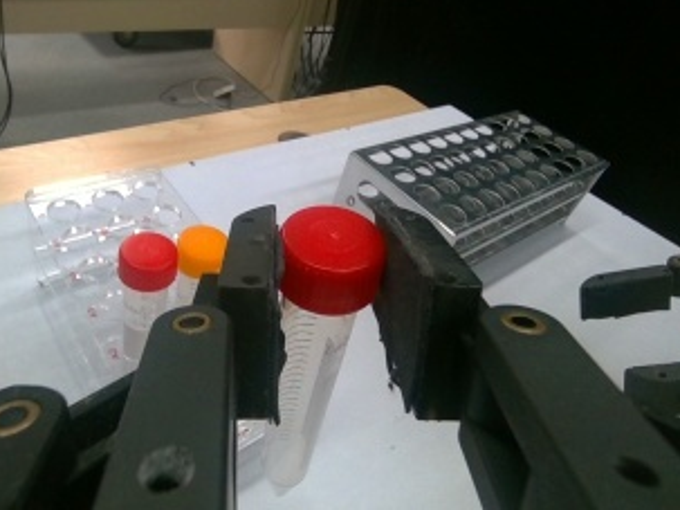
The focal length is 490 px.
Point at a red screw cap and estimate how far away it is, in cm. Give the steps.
Location: (149, 250)
Endpoints: (146, 232), (146, 290)
Size in the image = 290 − 232 = 58 px
Real size ≈ 2.1 cm
Depth = focal length × real size / size in the image = 490 × 2.1 / 58 = 17.7 cm
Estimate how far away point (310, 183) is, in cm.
45.2
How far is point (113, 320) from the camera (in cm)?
21.5
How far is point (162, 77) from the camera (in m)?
2.061
